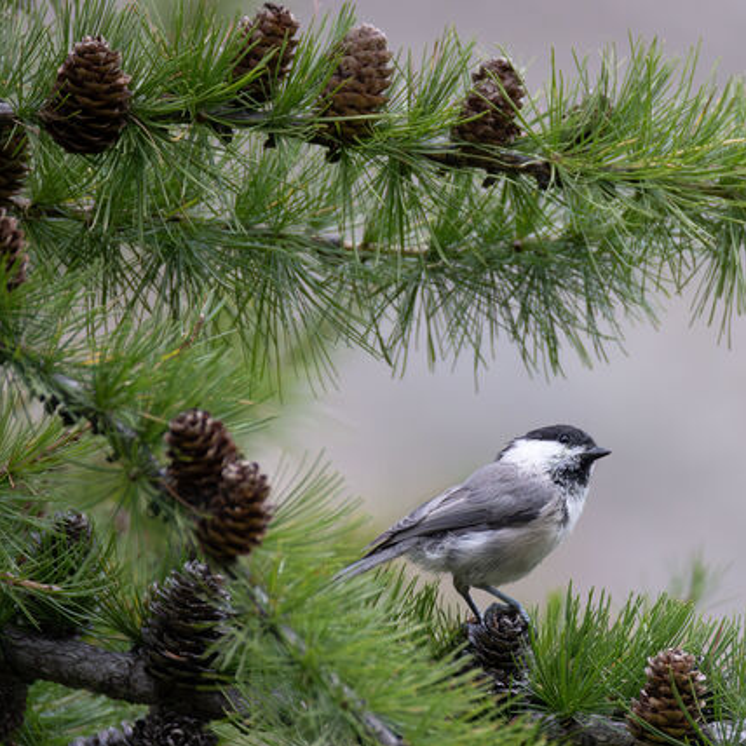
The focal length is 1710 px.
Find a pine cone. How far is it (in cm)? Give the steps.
Pixel: (185, 630)
Endpoints: (173, 698), (197, 562)
Apparent size = sqrt((197 - 173)**2 + (698 - 562)**2) = 138 px
True size ~ 5.1 cm
Distance from the camera = focal length * true size / apparent size = 1710 * 5.1 / 138 = 63.2 cm
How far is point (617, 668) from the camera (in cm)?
67.5
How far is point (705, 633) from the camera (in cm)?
69.5
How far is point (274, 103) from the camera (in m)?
0.65
